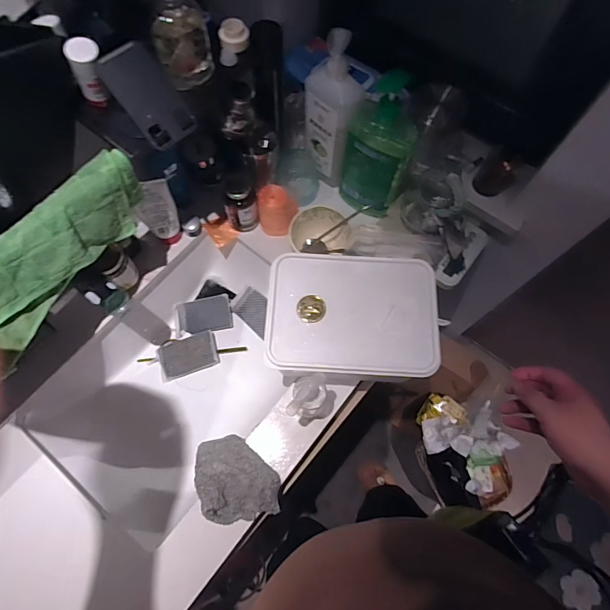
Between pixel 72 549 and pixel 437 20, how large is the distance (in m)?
1.043

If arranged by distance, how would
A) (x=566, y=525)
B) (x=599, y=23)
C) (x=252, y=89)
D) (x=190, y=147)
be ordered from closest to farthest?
(x=599, y=23), (x=252, y=89), (x=190, y=147), (x=566, y=525)

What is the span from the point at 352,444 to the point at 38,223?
1.148 meters

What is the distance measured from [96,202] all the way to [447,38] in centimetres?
65.4

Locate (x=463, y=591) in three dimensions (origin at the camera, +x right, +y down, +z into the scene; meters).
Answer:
(0.110, 0.198, 0.277)

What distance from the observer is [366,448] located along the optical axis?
1364 mm

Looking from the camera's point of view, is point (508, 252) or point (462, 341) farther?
point (462, 341)

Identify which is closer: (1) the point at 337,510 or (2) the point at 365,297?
(2) the point at 365,297

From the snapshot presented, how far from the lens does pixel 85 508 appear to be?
2.006ft

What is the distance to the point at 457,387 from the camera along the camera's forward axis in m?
1.193

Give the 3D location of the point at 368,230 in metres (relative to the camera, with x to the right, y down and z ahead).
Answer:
(0.105, -0.123, 0.664)

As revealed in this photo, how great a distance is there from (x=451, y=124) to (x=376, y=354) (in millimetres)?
394

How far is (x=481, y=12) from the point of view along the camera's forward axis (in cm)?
68.7

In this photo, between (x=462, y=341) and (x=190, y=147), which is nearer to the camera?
(x=190, y=147)

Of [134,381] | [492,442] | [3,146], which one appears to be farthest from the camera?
[492,442]

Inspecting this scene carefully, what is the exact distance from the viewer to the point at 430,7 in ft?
2.302

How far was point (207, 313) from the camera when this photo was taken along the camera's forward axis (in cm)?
85.8

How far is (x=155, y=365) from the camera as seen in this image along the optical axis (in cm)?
84.0

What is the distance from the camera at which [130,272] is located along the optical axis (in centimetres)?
71.4

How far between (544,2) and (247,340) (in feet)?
2.564

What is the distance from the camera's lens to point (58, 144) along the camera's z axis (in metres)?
0.545

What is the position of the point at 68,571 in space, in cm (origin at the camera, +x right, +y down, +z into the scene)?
(-34.4, 38.8, 58.4)

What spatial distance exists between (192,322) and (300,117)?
471mm
